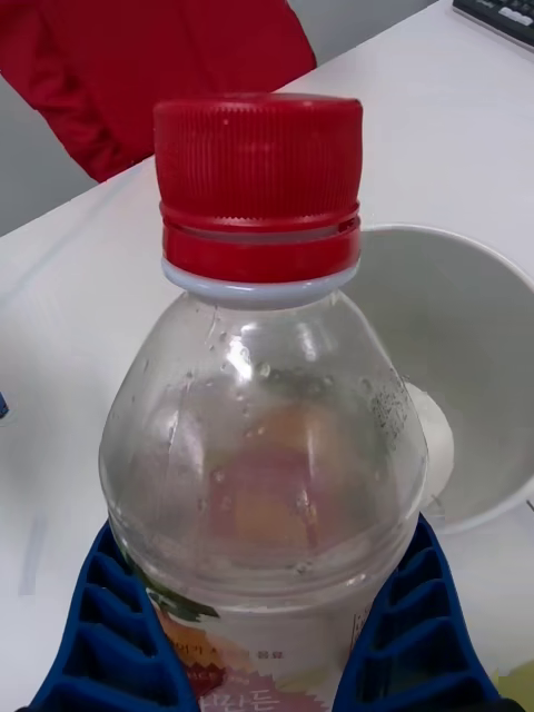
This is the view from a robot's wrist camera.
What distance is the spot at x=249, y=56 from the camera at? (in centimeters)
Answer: 73
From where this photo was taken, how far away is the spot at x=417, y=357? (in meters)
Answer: 0.42
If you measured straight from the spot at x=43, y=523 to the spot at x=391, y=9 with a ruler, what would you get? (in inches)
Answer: 71
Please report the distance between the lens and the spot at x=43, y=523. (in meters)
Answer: 0.51
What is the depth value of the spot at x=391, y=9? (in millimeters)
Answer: 1447
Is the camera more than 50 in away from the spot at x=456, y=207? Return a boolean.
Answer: False
